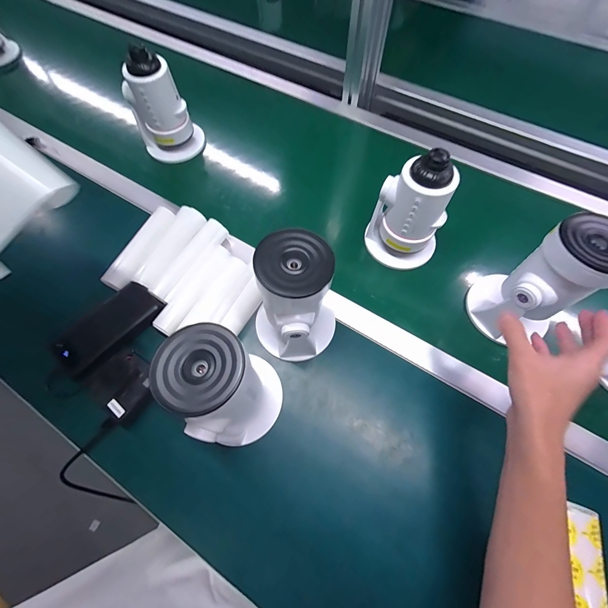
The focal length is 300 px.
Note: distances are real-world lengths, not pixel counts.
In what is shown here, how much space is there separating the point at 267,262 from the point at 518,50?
1.510 m

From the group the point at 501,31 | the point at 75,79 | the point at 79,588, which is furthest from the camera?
the point at 75,79

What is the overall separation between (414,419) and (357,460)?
9.6cm

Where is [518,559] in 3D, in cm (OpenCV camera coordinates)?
(18.8, 22.5, 26.2)

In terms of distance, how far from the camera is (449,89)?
4.483 ft

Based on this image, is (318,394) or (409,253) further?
(409,253)

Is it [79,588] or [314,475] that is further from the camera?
[314,475]

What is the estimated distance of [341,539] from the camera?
35.1 cm

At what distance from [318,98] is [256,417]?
687 millimetres

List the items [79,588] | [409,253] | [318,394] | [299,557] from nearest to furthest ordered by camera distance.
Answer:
[79,588] < [299,557] < [318,394] < [409,253]

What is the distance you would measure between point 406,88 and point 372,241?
1.466 ft

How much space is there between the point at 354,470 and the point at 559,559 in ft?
0.663

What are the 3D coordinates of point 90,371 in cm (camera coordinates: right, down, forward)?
(-29.9, 9.5, 41.8)

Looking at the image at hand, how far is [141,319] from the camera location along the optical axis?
0.455 metres

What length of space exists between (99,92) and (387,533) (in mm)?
2769

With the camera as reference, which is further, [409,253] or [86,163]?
[86,163]

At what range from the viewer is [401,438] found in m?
0.403

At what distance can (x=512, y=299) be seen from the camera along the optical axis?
391mm

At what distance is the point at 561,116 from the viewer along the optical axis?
115.8 centimetres

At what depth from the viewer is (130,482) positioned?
0.381 m

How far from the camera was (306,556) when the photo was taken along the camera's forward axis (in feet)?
1.118

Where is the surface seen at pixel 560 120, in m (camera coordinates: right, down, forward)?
(0.999, -0.713, 1.162)

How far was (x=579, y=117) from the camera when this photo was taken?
1.115 metres
